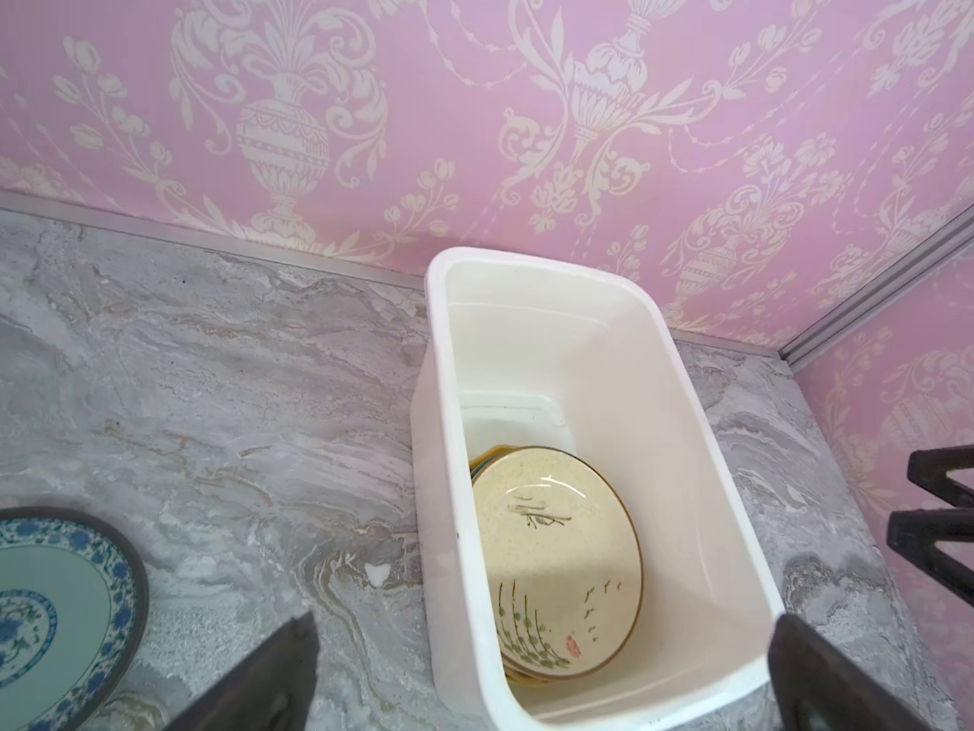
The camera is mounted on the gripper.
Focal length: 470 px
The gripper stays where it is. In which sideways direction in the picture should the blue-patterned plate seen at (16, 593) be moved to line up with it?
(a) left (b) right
(b)
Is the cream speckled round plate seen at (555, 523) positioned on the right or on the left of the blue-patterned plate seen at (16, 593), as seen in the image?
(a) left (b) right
(b)
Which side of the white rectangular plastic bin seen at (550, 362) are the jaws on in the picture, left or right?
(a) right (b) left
(b)
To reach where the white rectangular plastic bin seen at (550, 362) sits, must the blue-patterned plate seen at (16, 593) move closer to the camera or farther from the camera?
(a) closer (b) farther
(b)
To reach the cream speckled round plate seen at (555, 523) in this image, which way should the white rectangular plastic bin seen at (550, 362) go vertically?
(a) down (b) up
(a)
